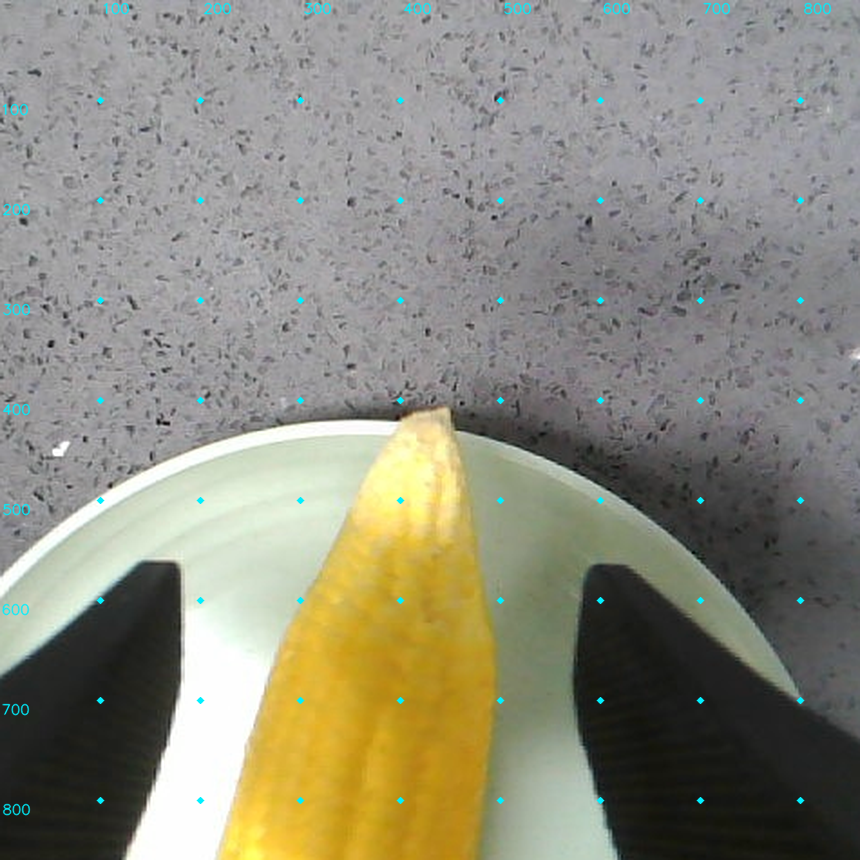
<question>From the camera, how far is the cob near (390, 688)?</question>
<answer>The camera is 5.6 inches from the cob near (390, 688).</answer>
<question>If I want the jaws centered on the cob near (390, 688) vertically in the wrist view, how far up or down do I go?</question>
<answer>Go 0.9 inches down.</answer>
